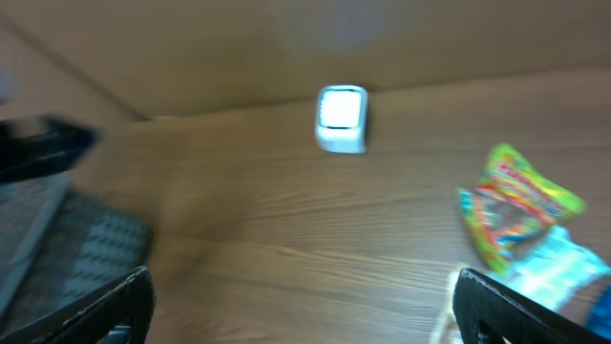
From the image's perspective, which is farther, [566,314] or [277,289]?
[277,289]

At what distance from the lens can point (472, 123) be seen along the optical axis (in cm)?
59.9

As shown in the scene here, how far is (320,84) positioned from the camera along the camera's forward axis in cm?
75.3

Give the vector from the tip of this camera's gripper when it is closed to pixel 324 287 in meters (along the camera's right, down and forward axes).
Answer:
(0.040, 0.181, 0.479)

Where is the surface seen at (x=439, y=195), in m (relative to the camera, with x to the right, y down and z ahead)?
(0.250, 0.045, 0.565)

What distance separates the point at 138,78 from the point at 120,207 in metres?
0.38

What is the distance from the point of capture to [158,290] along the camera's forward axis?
2.365ft

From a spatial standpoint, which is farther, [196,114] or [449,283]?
[196,114]

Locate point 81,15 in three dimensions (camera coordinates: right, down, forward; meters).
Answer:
(-0.507, -0.355, 0.703)

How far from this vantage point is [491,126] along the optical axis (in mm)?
582

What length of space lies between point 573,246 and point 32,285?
85.8 centimetres

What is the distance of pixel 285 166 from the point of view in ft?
2.40

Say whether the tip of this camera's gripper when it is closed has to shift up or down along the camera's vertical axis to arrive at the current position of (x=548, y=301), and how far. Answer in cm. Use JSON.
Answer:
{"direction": "down", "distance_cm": 14.2}

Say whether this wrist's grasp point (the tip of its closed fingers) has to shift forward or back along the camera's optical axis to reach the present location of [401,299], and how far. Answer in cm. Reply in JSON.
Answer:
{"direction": "forward", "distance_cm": 42.0}

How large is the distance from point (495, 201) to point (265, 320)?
0.46 m

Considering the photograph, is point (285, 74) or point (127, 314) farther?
point (285, 74)

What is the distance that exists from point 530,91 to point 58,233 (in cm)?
92.4

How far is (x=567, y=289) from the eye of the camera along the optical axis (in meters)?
0.41

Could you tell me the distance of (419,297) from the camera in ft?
1.66

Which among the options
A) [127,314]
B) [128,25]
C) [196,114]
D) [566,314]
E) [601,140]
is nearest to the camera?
[127,314]

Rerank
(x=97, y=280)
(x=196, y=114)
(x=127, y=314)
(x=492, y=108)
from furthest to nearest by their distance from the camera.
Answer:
(x=196, y=114) → (x=97, y=280) → (x=492, y=108) → (x=127, y=314)

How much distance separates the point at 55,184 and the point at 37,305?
0.692 ft

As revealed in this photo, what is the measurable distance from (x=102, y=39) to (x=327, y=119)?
23.87 inches

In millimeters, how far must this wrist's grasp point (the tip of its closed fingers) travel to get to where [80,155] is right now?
388

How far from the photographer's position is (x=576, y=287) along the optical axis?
0.41 m

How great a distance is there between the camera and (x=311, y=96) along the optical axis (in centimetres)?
79.8

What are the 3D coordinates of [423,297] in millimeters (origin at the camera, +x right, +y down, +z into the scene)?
(197, 207, 503)
